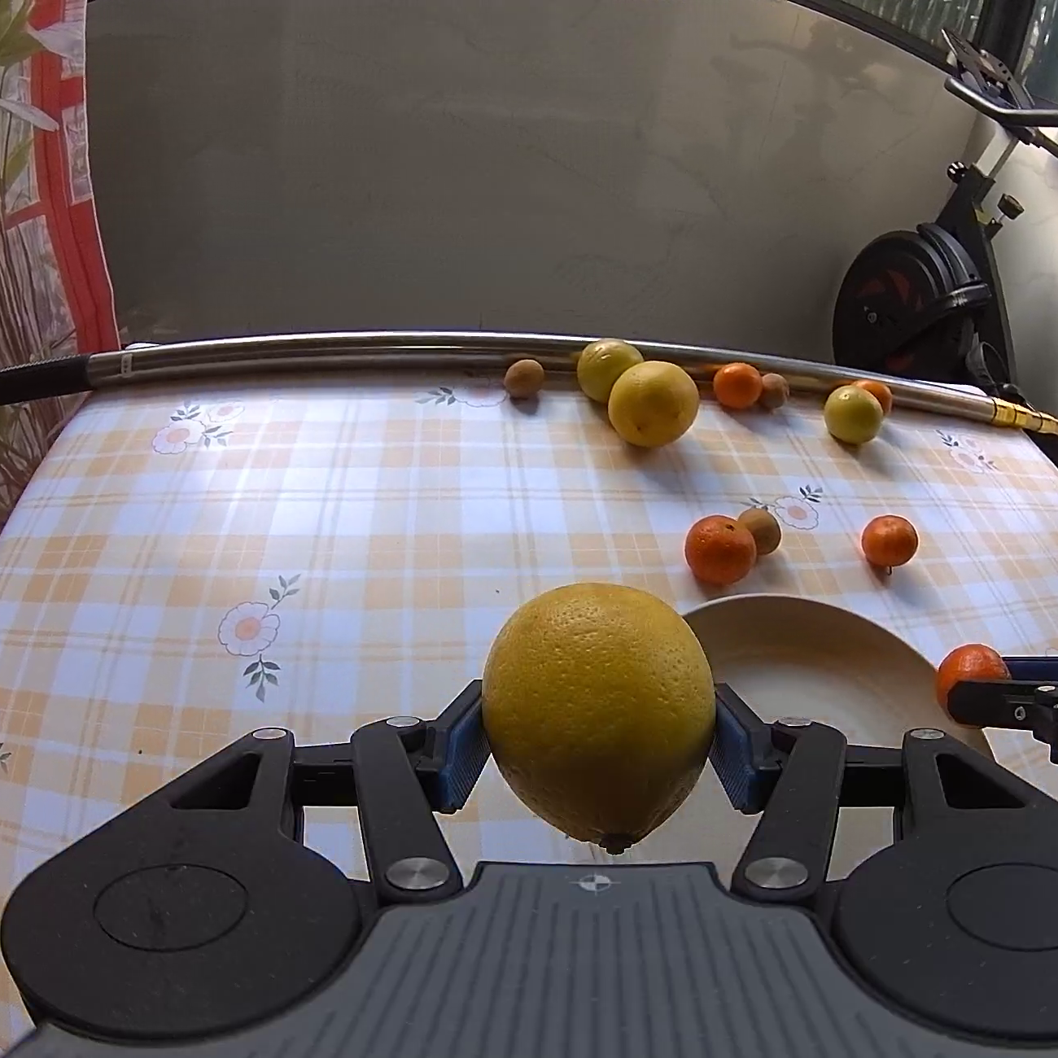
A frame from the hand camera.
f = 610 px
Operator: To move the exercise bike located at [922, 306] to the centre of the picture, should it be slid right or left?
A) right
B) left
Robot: B
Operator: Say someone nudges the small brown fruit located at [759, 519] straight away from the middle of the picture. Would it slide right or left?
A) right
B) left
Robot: A
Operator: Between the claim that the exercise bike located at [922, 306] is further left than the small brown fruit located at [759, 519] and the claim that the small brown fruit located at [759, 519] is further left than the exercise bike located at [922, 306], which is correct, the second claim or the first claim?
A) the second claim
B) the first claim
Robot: A
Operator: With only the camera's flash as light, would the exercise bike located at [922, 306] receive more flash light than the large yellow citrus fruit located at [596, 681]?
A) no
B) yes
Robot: A
